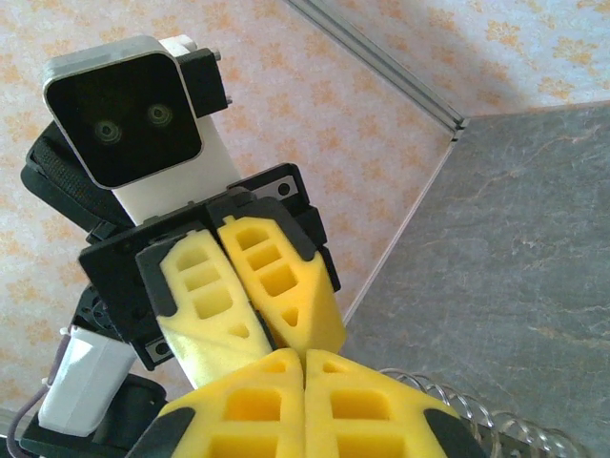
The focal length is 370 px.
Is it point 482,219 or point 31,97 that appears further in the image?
point 31,97

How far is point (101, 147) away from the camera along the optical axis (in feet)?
0.418

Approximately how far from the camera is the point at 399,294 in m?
0.690

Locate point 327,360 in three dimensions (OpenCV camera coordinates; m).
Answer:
(0.004, 0.030, 0.083)

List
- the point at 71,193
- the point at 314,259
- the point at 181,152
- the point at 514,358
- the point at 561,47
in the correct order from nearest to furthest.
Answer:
the point at 314,259, the point at 181,152, the point at 71,193, the point at 514,358, the point at 561,47

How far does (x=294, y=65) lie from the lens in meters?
0.745

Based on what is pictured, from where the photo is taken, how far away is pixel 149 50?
0.120 m

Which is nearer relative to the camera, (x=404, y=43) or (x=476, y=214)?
(x=476, y=214)

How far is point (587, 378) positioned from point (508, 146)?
1.291ft

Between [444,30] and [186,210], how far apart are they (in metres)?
0.586

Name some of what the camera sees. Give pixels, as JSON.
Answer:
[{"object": "coiled strand", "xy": [458, 405]}]

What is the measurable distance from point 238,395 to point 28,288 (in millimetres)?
846

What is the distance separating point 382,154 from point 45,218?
2.276ft

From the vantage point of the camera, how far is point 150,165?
0.140m

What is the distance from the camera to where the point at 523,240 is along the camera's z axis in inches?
20.19

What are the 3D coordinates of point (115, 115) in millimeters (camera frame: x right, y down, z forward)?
(-65, -37, 124)

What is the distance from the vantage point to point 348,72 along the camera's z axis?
773 millimetres

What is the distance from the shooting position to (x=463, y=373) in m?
0.492
